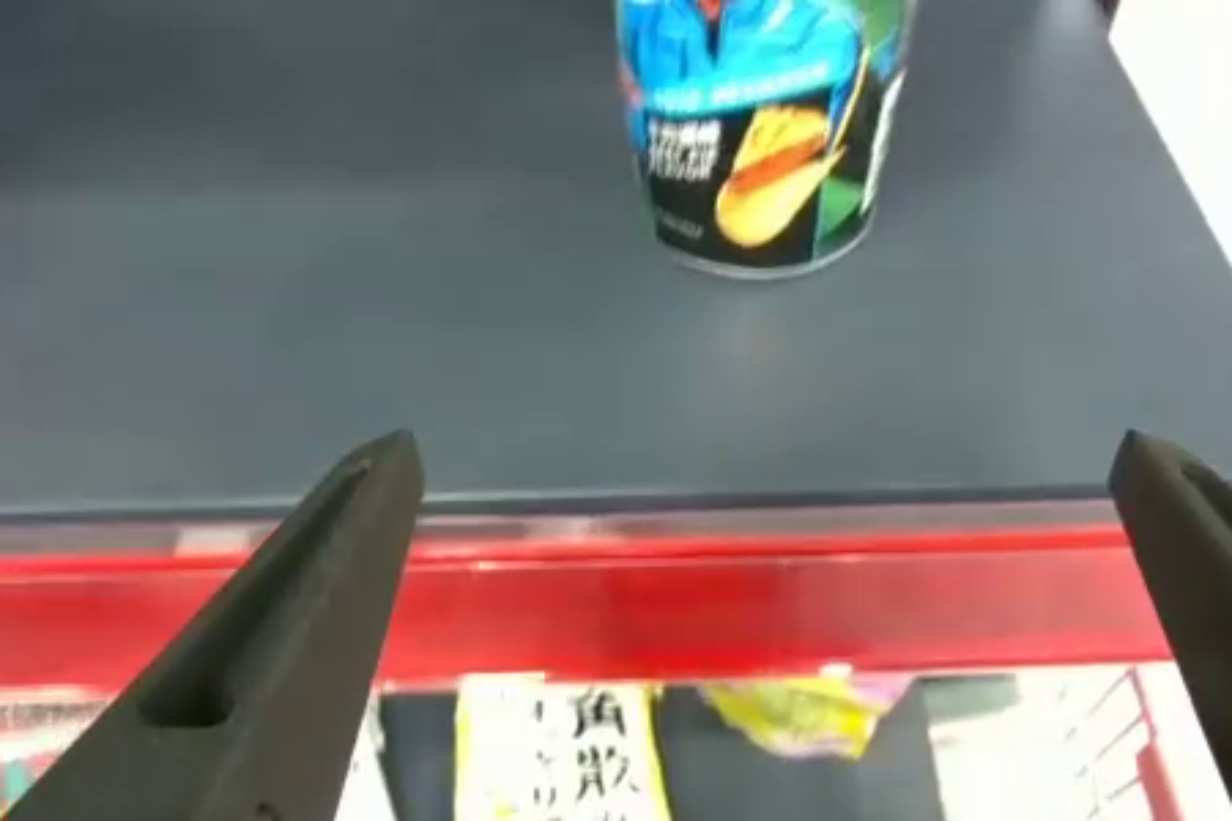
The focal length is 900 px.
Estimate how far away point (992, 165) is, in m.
0.276
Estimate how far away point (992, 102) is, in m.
0.295
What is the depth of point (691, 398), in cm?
22.5
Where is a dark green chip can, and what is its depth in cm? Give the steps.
Pixel: (767, 124)
Edge pixels: (633, 139), (885, 139)
Apparent span = 885 - 633 = 252 px
True span ≈ 6.4 cm
Depth = focal length · true span / apparent span = 900 · 6.4 / 252 = 22.9 cm
